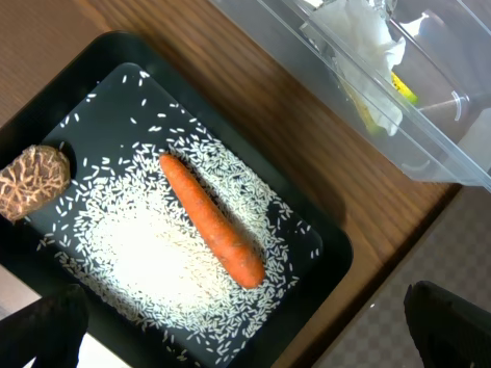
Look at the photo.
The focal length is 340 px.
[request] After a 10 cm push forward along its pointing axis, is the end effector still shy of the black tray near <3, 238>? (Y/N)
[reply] Y
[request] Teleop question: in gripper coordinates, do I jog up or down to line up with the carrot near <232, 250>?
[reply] down
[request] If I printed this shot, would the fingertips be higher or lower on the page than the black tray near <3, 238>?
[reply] lower
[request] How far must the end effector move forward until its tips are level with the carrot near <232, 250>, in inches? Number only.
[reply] 6.0
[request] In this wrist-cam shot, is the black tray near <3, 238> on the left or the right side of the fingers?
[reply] left
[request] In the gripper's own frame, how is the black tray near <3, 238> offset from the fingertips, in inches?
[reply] left 7.6 / down 3.3 / forward 5.8
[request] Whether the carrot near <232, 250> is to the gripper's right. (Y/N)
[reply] N
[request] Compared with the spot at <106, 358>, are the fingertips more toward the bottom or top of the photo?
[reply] top
